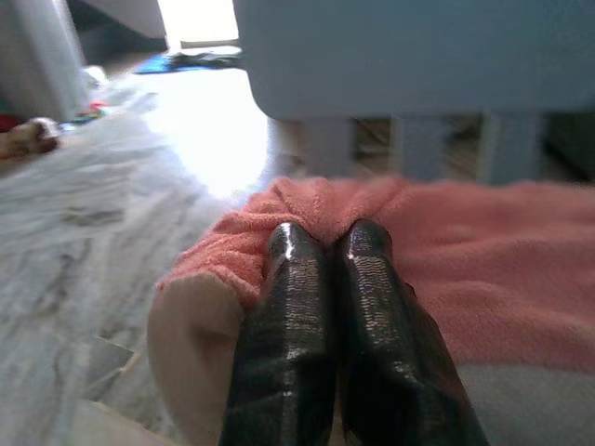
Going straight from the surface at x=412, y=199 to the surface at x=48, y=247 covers 107.1cm.
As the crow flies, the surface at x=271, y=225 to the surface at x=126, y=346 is 75.4cm.
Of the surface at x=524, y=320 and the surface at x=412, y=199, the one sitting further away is the surface at x=412, y=199.
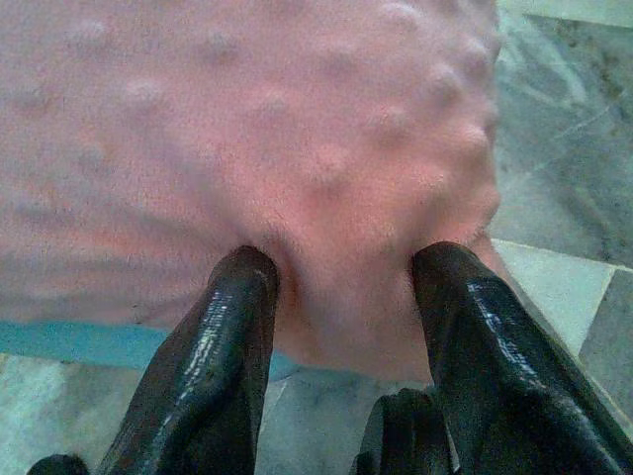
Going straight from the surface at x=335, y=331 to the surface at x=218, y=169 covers 4.8cm.
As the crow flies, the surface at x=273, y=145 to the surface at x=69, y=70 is 5.2cm.
